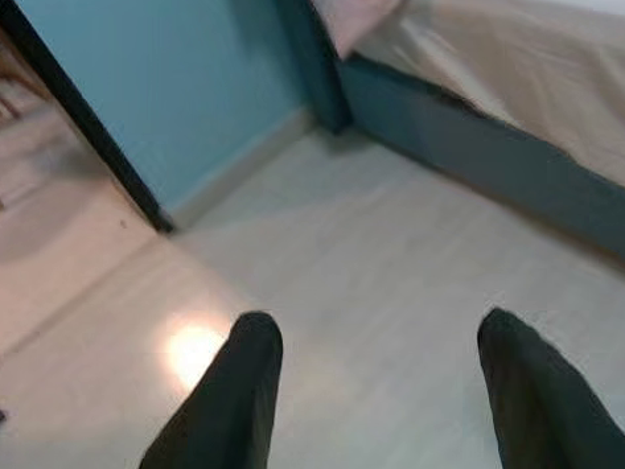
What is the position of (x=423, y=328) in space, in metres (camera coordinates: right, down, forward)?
(0.184, 0.156, 0.894)

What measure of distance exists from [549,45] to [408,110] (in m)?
0.335

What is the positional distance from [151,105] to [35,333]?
1.724 ft

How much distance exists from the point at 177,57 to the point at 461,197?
1.926 ft

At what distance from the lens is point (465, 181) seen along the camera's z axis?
3.472 feet

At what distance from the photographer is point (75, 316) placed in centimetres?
112.7

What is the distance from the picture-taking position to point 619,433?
6.9 cm

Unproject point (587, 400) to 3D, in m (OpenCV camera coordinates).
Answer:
(0.038, 0.023, 0.073)

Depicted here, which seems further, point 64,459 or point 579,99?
point 64,459

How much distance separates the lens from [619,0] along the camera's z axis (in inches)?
24.00

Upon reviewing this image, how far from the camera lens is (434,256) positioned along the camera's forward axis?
97.4cm

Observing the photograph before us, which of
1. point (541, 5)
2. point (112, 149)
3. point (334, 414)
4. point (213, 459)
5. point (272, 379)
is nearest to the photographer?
point (213, 459)

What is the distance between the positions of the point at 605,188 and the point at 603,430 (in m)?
0.784

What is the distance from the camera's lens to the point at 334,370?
0.896 metres

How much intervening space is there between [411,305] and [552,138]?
35.4 cm

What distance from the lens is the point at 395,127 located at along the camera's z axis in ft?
3.523

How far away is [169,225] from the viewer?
46.82 inches

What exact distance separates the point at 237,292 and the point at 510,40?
0.645 metres

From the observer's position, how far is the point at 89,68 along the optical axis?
922 mm

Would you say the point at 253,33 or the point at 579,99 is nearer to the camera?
the point at 579,99

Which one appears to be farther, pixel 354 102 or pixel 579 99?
pixel 354 102

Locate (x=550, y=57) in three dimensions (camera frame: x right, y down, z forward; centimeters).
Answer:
(30.2, -22.5, 68.1)

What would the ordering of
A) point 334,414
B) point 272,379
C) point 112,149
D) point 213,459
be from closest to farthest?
point 213,459
point 272,379
point 334,414
point 112,149
